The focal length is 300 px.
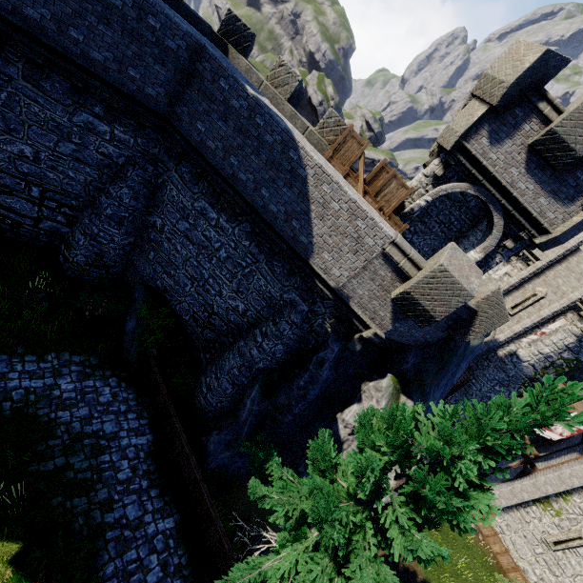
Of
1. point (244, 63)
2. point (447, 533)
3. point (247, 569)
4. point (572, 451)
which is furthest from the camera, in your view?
point (572, 451)

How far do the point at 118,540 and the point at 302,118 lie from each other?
1562 centimetres

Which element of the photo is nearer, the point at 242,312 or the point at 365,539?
the point at 365,539

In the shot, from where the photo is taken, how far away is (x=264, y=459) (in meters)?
8.04

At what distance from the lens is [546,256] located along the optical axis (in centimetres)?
2167

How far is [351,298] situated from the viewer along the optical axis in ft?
34.2

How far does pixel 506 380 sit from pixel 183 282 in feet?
80.9

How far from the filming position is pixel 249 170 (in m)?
10.1

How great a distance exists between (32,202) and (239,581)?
14.3 metres

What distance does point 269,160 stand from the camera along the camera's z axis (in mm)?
9762

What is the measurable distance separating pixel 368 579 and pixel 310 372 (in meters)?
6.22

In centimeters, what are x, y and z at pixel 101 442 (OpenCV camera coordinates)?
(-625, 495, 993)

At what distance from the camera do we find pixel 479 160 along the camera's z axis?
1125cm

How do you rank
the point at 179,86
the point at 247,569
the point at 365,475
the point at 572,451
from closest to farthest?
the point at 365,475 < the point at 247,569 < the point at 179,86 < the point at 572,451

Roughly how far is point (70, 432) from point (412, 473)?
10.1m

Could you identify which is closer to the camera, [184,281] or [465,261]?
[465,261]

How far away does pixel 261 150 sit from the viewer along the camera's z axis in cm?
974

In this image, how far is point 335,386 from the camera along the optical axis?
12.3 m

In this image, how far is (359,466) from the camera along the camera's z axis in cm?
673

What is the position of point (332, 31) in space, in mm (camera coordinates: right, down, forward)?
(10149, -64017, 75396)

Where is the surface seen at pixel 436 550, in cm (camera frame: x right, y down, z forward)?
(271, 483, 571)

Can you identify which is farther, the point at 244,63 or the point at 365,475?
the point at 244,63

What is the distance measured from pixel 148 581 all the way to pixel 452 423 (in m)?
8.69
